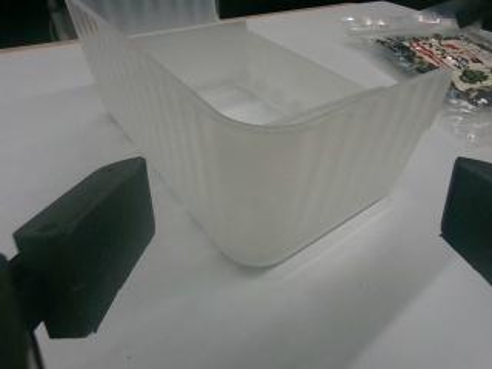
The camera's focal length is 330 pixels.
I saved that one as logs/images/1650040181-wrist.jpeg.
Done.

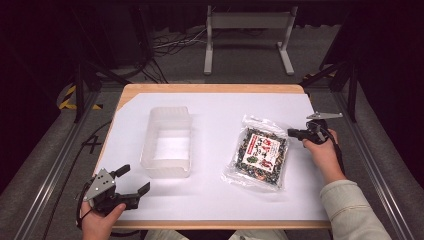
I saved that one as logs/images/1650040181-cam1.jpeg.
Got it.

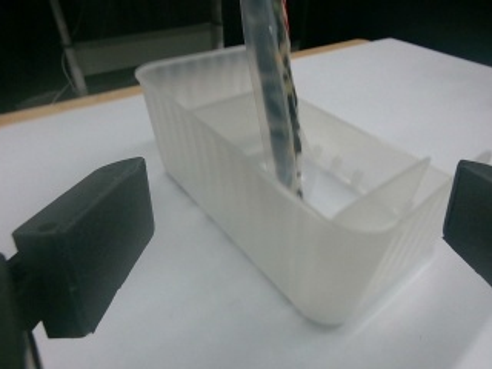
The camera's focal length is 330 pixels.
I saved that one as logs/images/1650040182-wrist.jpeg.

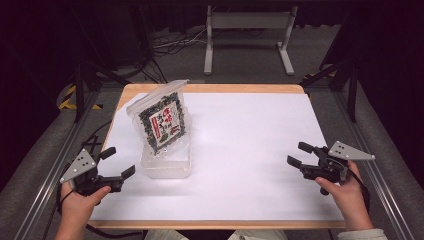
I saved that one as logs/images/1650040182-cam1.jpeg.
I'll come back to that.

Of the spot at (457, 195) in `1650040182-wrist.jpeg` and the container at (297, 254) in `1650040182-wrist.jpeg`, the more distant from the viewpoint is the container at (297, 254) in `1650040182-wrist.jpeg`.
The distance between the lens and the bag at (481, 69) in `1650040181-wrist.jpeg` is 345 mm.
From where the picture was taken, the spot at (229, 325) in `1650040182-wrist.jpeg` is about 200 mm away.
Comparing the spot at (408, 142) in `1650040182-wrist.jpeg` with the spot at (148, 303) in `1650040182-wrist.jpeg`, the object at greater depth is the spot at (408, 142) in `1650040182-wrist.jpeg`.
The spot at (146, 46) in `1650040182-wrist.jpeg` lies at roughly 1739 mm from the camera.
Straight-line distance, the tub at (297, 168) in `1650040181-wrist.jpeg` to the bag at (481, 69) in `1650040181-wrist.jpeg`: 350 mm.
